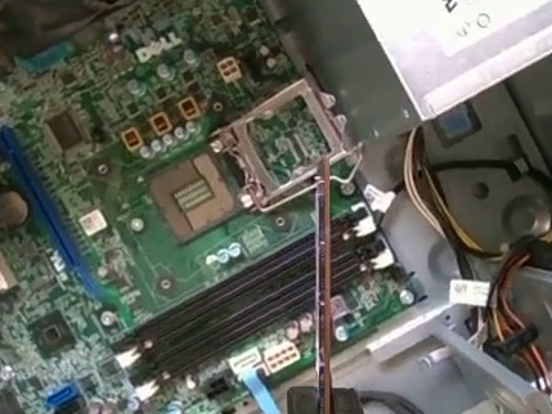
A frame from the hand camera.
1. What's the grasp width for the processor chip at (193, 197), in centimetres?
Probably around 4.0 cm.
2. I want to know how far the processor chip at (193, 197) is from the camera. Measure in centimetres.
Approximately 34.8 cm.
